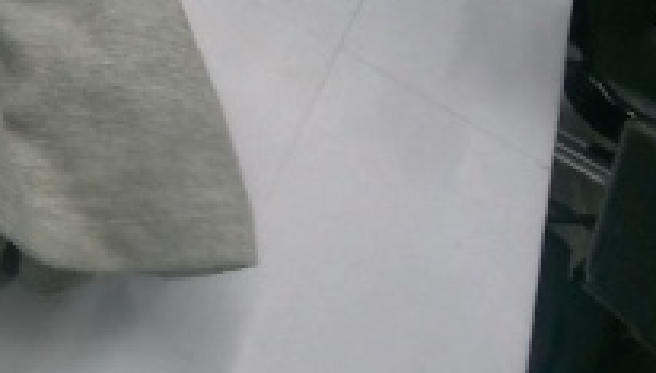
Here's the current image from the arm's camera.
The point at (164, 71) sits 0.17 m from the camera.
From the lens, the point at (122, 100) is about 0.17 m away.
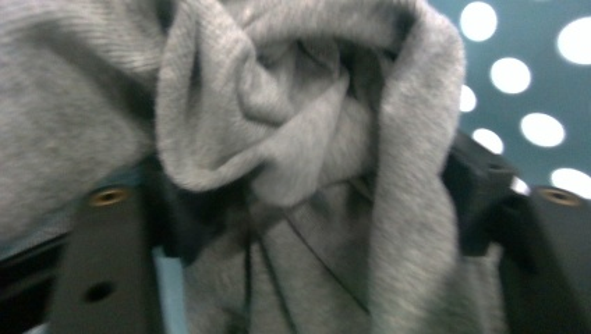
The point at (52, 53) sits 0.07 m from the camera.
From the lens, the point at (587, 169) is about 0.13 m away.
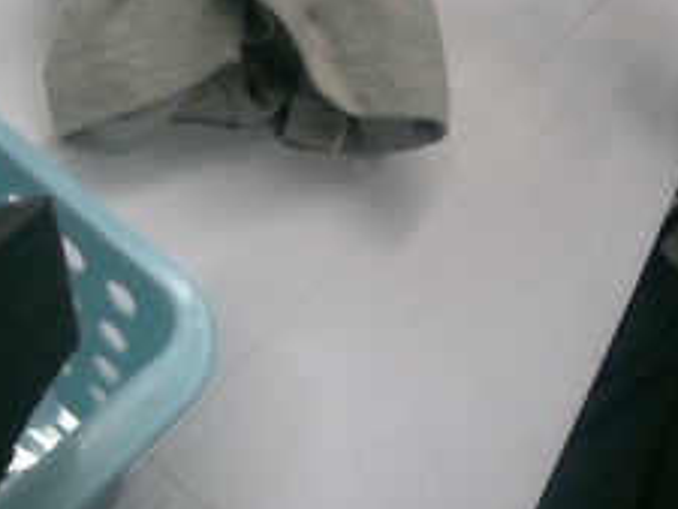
The point at (667, 91) sits 0.43 m from the camera.
From the lens, the point at (40, 486) is about 0.10 m away.
